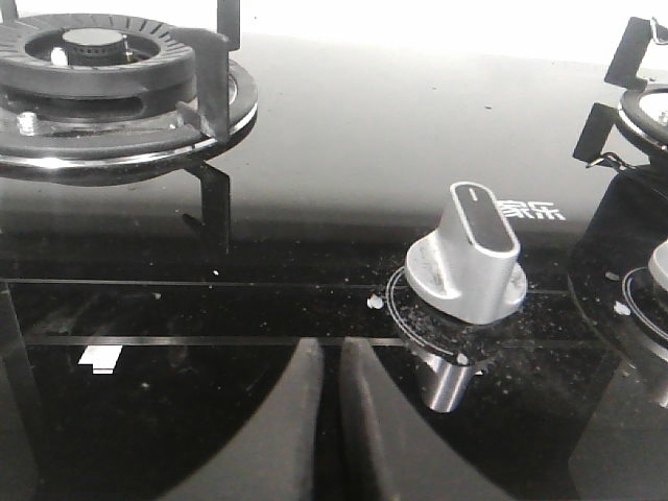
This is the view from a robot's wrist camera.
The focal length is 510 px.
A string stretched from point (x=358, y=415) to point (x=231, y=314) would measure 10.6 cm.
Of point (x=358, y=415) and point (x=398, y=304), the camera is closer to point (x=358, y=415).
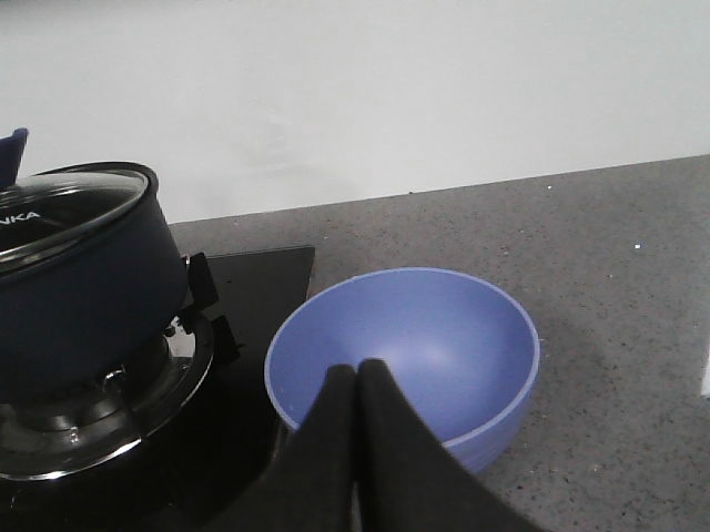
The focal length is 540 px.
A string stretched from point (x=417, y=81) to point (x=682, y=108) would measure 28.0 cm.
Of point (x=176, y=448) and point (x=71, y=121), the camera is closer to point (x=176, y=448).
